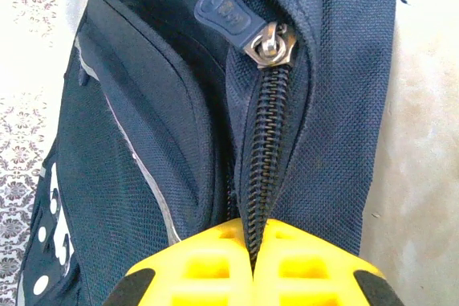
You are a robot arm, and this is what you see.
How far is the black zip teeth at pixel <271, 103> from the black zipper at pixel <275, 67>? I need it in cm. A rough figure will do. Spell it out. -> One centimetre
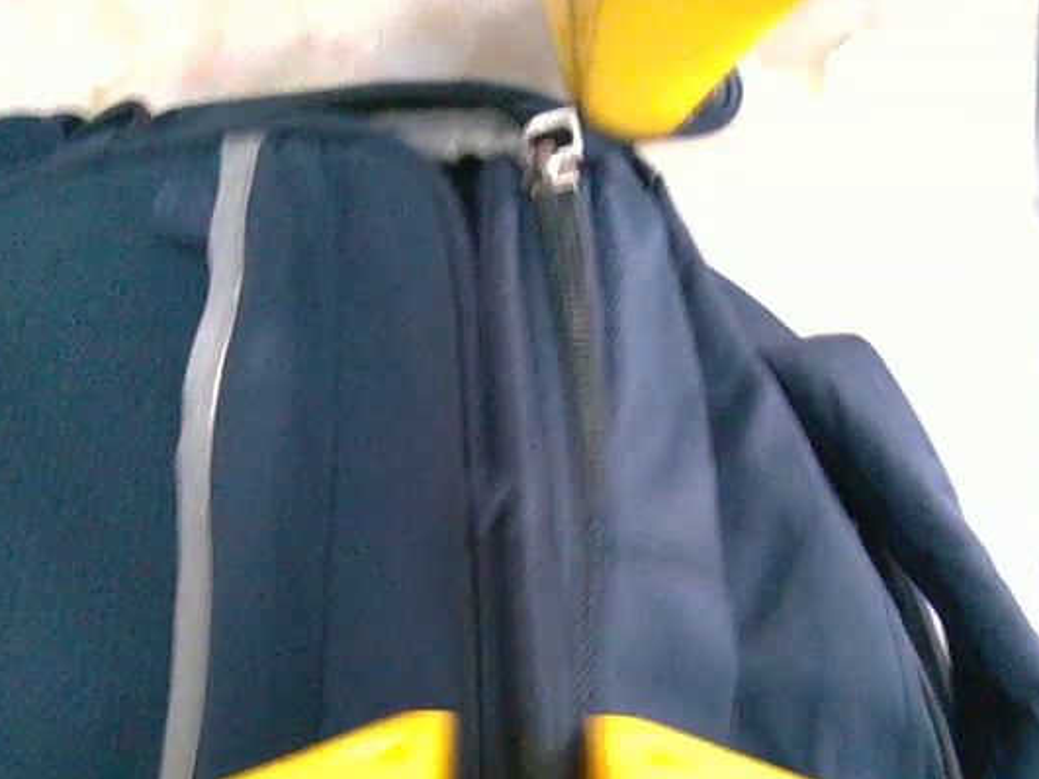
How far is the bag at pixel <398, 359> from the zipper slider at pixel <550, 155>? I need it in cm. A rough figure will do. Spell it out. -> Four centimetres
